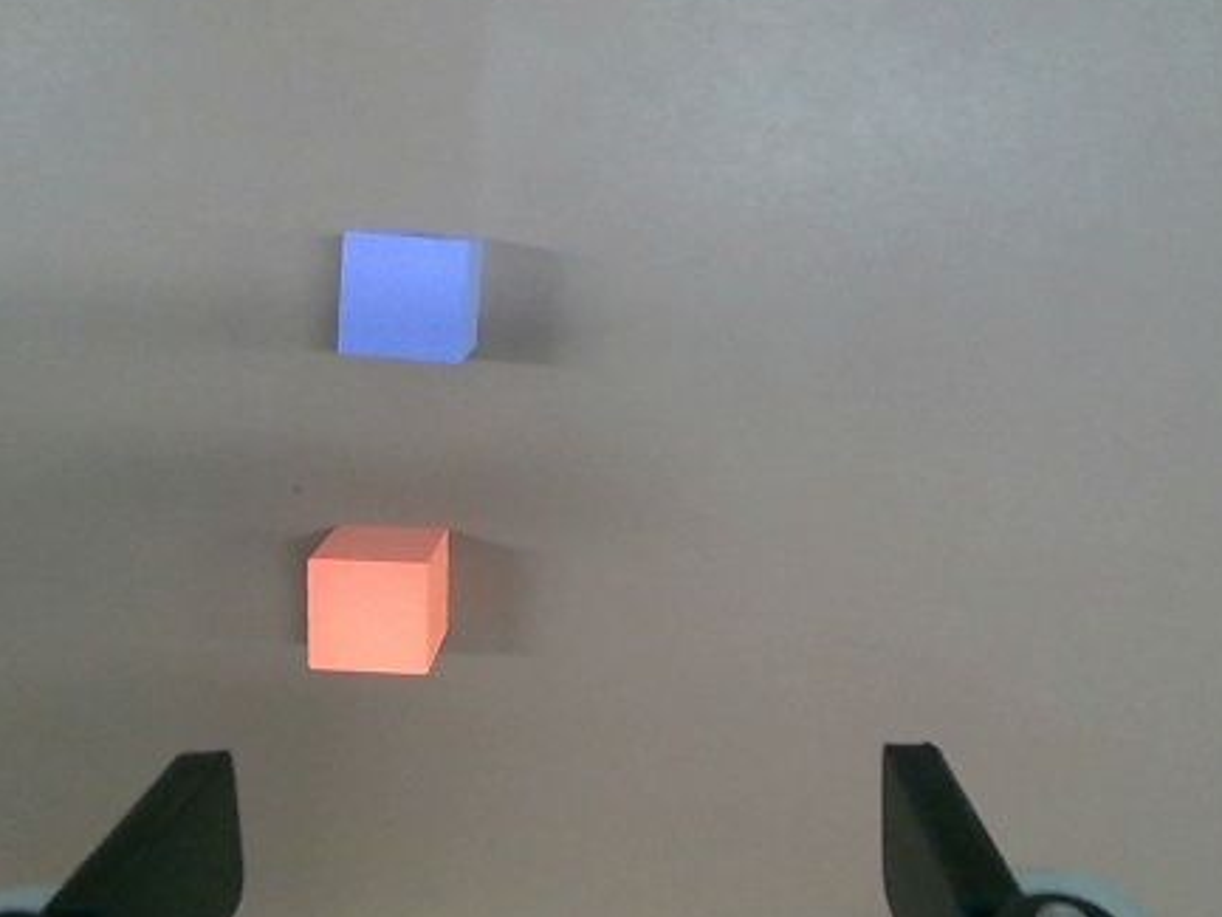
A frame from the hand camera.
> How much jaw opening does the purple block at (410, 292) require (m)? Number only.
0.068
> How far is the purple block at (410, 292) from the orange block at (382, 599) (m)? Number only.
0.160
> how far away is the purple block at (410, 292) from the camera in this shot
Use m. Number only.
0.529
